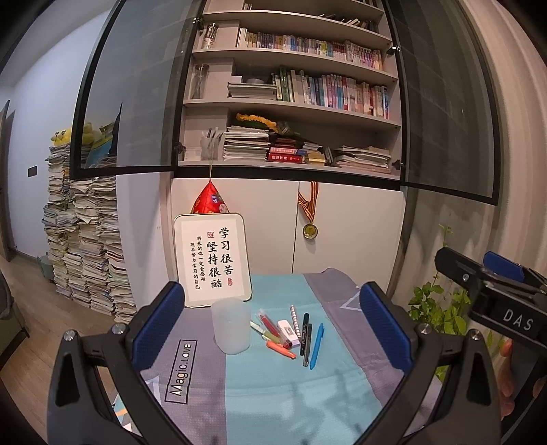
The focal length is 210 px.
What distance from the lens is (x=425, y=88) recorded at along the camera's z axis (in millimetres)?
656

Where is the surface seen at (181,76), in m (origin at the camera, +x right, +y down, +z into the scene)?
(-0.393, -0.619, 0.659)

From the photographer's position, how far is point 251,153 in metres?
0.833

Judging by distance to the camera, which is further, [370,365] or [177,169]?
[177,169]

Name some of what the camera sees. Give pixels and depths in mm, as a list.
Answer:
- white eraser (286, 333): 407 mm
- frosted plastic cup (231, 327): 332 mm
- blue pen (317, 346): 379 mm
- cloth-covered table (274, 383): 286 mm
- orange highlighter (281, 349): 363 mm
- medal (309, 230): 848 mm

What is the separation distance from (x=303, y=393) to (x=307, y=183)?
0.713m

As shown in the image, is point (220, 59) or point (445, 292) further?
point (220, 59)

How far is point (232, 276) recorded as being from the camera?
1.756 feet

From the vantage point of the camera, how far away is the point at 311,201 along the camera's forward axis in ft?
2.725

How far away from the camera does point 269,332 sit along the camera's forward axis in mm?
421

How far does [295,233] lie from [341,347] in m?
0.539

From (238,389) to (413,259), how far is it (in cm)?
100.2

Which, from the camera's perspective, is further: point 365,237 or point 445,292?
point 365,237

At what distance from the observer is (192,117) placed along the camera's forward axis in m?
0.795

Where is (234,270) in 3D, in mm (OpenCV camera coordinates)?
(-108, 125, 541)

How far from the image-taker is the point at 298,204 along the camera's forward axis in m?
0.835

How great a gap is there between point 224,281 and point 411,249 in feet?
3.035

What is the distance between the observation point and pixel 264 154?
0.837 m
